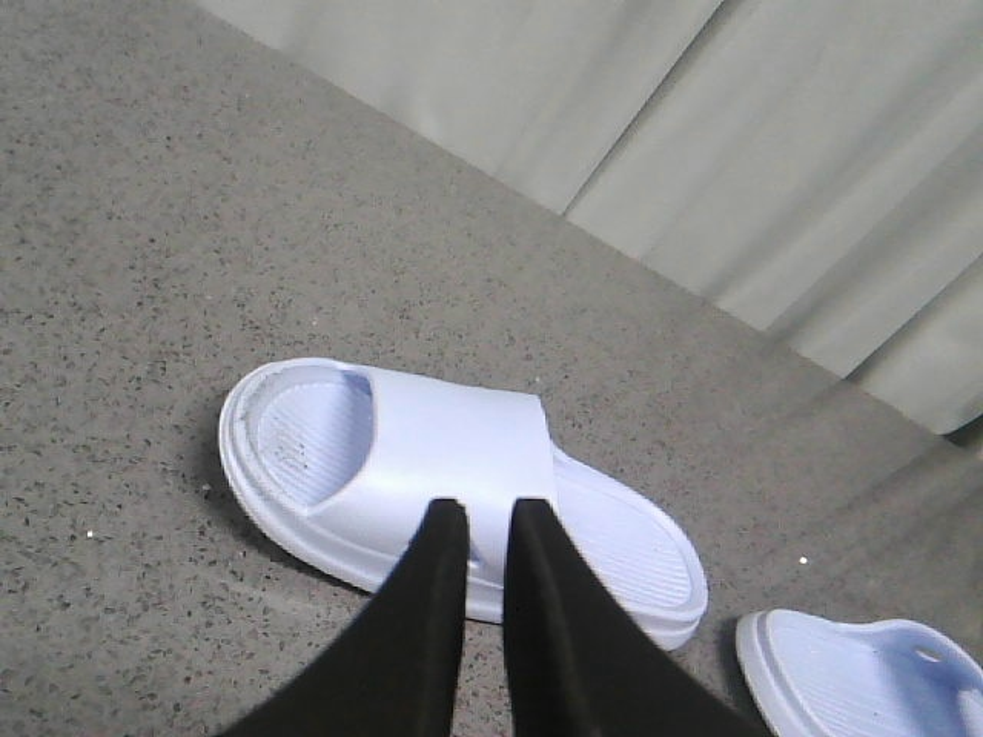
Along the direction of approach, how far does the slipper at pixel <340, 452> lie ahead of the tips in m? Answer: ~0.167 metres
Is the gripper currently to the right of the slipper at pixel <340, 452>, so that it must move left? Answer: yep
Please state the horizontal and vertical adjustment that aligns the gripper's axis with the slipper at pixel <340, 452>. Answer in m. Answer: 0.057 metres to the left, 0.075 metres down
